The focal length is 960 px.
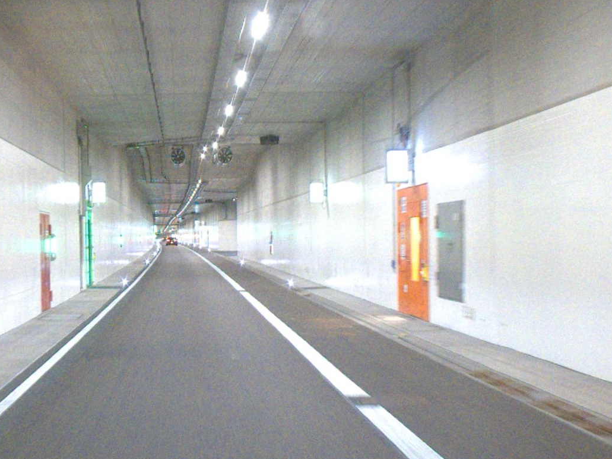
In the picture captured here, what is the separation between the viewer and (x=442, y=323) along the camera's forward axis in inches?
682

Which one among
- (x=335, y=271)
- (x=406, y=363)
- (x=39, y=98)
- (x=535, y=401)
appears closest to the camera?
(x=535, y=401)

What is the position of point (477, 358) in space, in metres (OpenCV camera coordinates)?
(2.21, 1.59, 12.64)

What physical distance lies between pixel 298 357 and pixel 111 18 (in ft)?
21.0

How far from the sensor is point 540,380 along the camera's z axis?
10.7 meters

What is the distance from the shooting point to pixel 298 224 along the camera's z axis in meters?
37.8

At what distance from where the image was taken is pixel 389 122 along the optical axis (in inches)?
842

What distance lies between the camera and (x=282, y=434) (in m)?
7.66

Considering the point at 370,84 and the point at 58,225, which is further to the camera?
the point at 370,84

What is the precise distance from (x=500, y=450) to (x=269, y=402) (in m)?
2.67

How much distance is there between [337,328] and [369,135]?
785 cm

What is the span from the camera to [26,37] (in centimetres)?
1645

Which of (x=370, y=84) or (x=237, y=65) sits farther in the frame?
(x=370, y=84)

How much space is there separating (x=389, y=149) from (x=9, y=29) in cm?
895

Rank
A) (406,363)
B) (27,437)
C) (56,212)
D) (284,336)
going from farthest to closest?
(56,212) > (284,336) > (406,363) > (27,437)

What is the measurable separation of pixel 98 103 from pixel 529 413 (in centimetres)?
1813

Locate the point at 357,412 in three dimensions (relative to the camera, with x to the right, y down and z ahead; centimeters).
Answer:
(46, 158, 875)

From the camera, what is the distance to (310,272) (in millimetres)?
34472

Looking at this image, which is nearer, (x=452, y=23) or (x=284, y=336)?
(x=284, y=336)

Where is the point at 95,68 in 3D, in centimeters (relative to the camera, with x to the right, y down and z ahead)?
(-442, -323, 1986)

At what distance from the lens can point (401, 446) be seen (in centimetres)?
738

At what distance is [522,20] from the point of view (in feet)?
43.3

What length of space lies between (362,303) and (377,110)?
170 inches
